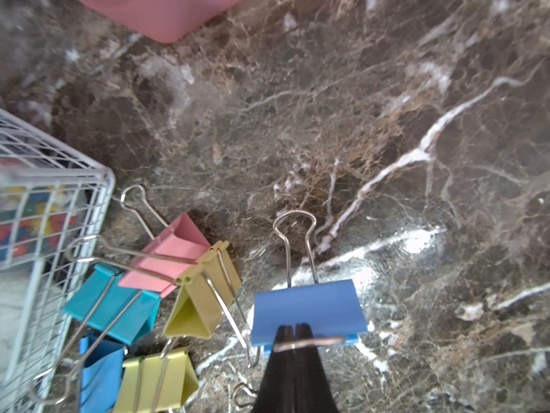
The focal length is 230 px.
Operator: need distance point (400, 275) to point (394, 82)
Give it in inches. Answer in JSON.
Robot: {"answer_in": 4.4}
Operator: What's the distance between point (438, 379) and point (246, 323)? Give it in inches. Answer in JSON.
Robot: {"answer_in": 5.5}
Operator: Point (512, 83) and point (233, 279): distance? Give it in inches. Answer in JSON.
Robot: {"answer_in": 7.8}
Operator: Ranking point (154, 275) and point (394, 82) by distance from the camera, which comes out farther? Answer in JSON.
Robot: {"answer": "point (154, 275)"}
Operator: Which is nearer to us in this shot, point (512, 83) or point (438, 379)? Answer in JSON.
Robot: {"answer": "point (512, 83)"}
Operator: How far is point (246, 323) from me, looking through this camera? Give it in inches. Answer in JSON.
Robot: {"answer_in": 6.7}
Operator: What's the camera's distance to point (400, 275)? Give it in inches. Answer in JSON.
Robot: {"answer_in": 5.8}
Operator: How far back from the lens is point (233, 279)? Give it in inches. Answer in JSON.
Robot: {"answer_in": 6.2}
